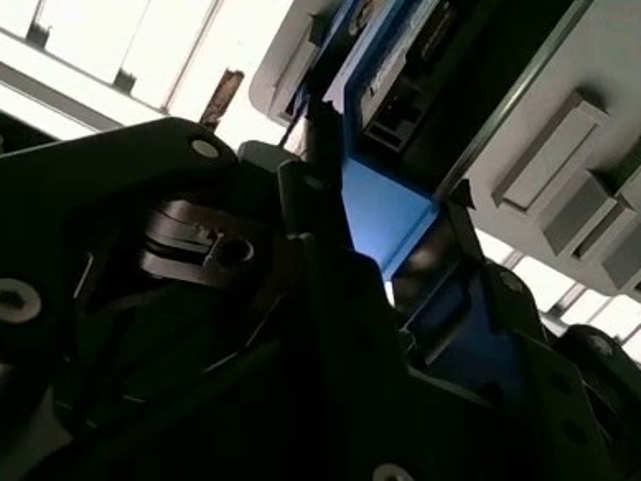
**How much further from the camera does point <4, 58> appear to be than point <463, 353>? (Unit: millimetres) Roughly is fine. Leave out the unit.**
163

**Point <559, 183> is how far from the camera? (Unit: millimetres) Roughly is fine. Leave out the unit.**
279

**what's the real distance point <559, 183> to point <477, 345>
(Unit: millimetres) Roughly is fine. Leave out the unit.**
191

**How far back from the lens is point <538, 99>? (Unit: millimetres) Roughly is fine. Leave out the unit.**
267

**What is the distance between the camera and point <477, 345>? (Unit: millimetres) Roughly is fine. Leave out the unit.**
109

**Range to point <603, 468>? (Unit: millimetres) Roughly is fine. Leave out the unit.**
81

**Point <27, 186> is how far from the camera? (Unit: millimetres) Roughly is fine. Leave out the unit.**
82

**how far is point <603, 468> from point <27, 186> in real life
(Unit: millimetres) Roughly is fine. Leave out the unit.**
80

